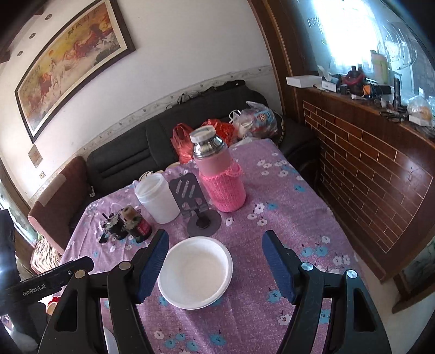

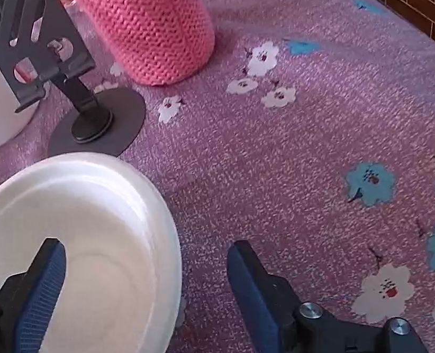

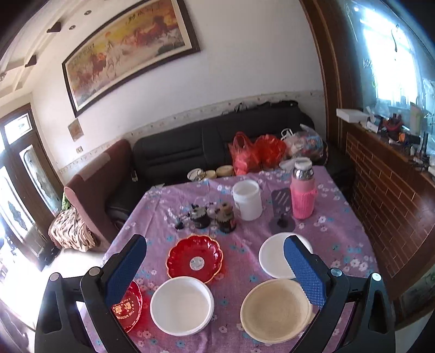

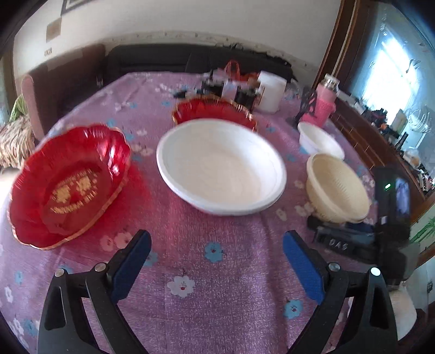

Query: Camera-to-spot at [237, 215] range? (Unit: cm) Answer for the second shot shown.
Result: About 15.6 cm
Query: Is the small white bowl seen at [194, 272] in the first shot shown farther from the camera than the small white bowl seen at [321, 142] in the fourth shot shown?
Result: No
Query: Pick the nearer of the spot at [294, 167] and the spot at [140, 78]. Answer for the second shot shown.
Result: The spot at [294, 167]
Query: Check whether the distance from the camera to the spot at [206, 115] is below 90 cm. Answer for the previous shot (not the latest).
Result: No
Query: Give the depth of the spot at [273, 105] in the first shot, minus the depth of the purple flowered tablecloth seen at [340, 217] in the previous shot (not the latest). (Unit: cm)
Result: 109.9 cm
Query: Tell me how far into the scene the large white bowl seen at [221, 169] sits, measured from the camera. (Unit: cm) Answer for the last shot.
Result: About 22.7 cm
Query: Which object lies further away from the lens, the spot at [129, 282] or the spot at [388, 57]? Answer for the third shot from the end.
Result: The spot at [388, 57]
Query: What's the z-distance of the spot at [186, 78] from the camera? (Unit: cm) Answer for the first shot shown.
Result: About 129.9 cm
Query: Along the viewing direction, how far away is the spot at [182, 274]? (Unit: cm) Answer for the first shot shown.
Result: About 27.7 cm
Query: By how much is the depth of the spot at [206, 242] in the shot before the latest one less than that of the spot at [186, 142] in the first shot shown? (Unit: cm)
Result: 56.4 cm
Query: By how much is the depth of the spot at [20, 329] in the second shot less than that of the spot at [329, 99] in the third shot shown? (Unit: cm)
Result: 105.4 cm
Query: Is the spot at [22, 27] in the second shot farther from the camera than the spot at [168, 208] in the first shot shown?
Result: No
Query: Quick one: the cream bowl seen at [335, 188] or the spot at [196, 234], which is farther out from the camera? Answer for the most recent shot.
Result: The cream bowl seen at [335, 188]
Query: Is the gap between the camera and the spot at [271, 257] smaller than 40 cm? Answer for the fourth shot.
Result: Yes
